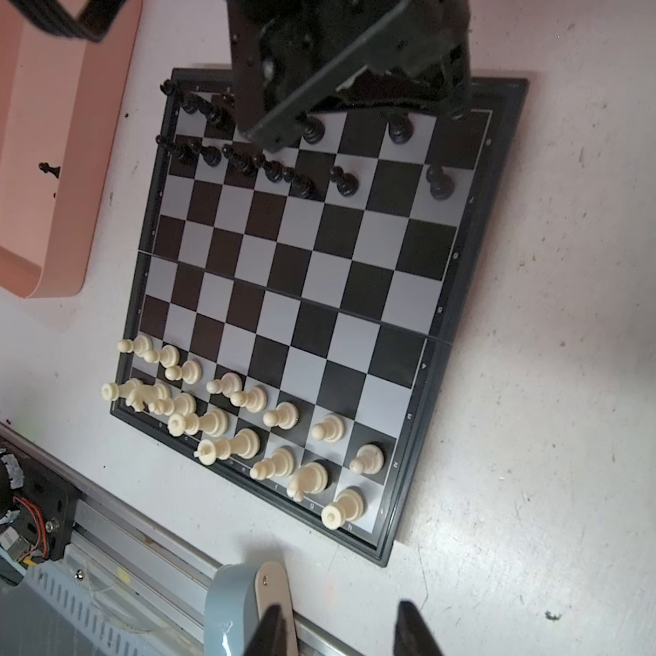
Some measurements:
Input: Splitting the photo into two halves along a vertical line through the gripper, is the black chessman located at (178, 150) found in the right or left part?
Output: Left
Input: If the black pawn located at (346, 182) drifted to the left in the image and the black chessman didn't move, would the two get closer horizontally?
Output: Yes
